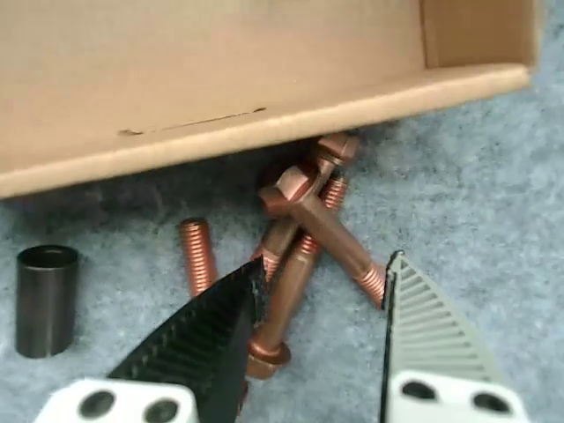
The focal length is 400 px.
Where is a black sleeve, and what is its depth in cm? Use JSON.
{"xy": [46, 300], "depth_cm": 12.8}
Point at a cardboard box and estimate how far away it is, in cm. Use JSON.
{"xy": [220, 70], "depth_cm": 12.2}
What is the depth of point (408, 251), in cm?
14.1
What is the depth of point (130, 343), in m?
0.149
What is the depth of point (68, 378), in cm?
15.2
